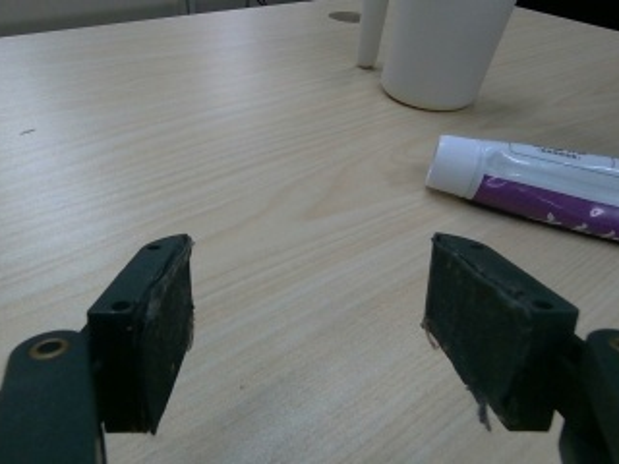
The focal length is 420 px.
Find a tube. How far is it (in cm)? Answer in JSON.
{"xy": [608, 198], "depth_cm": 18.7}
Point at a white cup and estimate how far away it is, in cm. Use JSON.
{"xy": [445, 33], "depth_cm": 25.7}
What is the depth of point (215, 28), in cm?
42.3
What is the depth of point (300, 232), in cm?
19.0
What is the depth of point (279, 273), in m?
0.171
